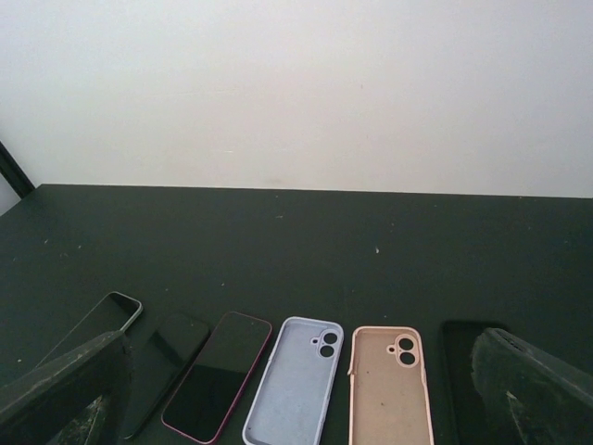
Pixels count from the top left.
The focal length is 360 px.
Query: Please tell me the depth of the spot at pixel (79, 243) as seen from the camera.
a. 307 millimeters b. 650 millimeters
Result: b.
Query: So how far away from us is the spot at pixel (145, 339) in this picture?
a. 954 millimeters b. 114 millimeters c. 231 millimeters d. 470 millimeters
Result: d.
Query: How far is the spot at pixel (107, 211) from where the picture was taken?
a. 1209 millimeters b. 713 millimeters
Result: b.
Query: Checking: how far is the spot at pixel (79, 243) from the spot at pixel (38, 69)?
a. 462 millimeters b. 320 millimeters c. 222 millimeters d. 154 millimeters
Result: b.
Query: how far away is the spot at pixel (457, 208) from the camera in this shot
a. 295 millimeters b. 564 millimeters c. 1078 millimeters
Result: b.
Query: quick check: the spot at pixel (38, 69) or the spot at pixel (345, 74) closer to cam?
a. the spot at pixel (345, 74) b. the spot at pixel (38, 69)
Result: a.
